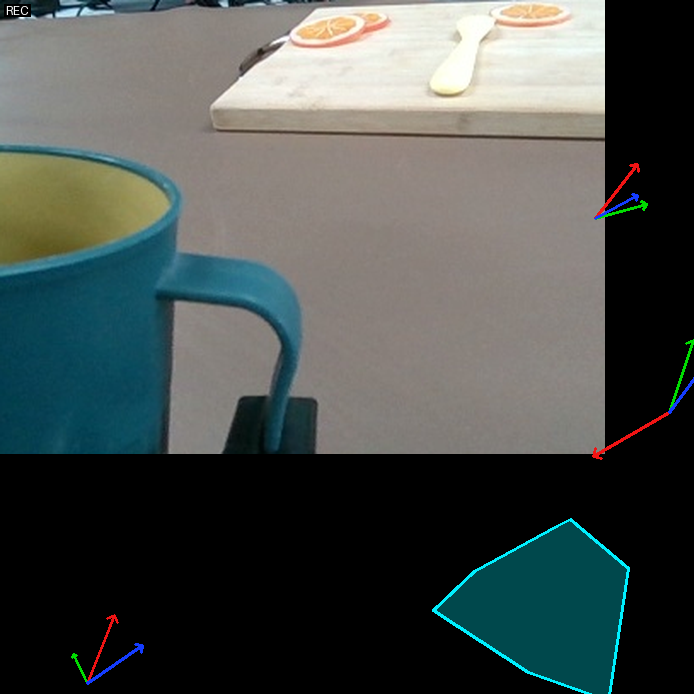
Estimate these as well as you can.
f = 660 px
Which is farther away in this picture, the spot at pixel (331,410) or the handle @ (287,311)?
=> spot at pixel (331,410)
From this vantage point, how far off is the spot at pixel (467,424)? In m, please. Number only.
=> 0.197
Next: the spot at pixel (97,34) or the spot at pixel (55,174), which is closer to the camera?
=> spot at pixel (55,174)
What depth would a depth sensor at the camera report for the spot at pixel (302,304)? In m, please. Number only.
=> 0.256
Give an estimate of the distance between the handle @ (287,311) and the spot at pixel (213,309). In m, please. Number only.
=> 0.138
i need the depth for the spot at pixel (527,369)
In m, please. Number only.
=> 0.213
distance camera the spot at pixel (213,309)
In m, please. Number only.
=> 0.260
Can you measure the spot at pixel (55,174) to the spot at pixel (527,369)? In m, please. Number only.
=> 0.154
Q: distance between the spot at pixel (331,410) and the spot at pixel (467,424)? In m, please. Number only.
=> 0.042
